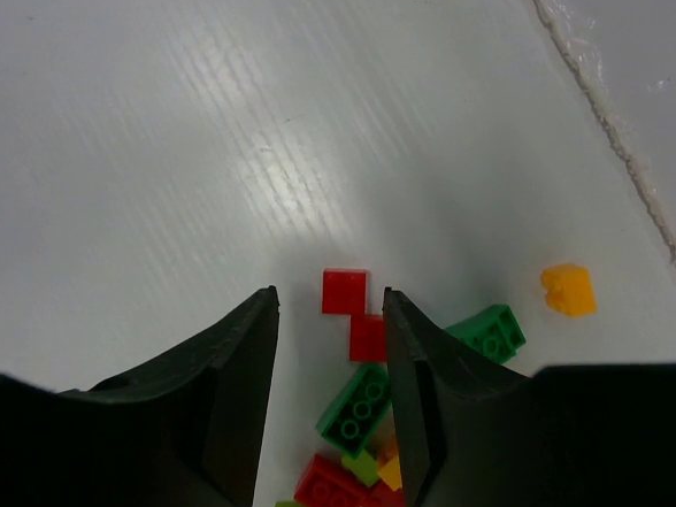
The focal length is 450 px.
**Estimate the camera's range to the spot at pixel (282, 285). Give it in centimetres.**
17.6 centimetres or so.

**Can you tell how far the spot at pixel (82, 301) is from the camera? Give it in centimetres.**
It's about 18.2 centimetres away.

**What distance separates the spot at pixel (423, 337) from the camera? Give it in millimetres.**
101 millimetres from the camera.

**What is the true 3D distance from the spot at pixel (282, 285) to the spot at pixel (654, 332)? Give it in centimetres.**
It's about 14.3 centimetres.

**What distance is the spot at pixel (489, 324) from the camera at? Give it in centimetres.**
I'd estimate 15.7 centimetres.

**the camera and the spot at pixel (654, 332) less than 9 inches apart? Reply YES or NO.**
YES.

